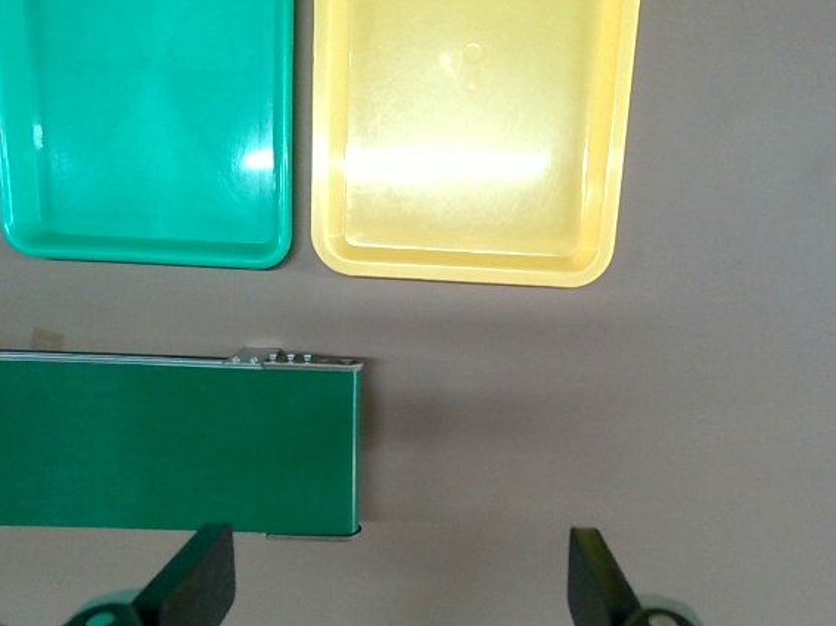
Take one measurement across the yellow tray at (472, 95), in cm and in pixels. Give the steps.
Actual span ≈ 26.5 cm
Opposite edges: (313, 126), (624, 133)
Apparent span = √((624 − 313)² + (133 − 126)²) = 311 px
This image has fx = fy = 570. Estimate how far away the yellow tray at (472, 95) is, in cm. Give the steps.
Depth = focal length × actual span ÷ apparent span = 570 × 26.5 ÷ 311 = 48.6 cm
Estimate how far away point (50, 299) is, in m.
0.530
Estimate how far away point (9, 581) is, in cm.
58.1
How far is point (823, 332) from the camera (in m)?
0.546
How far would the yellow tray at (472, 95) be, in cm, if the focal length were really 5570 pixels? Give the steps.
Depth = focal length × actual span ÷ apparent span = 5570 × 26.5 ÷ 311 = 474.6 cm
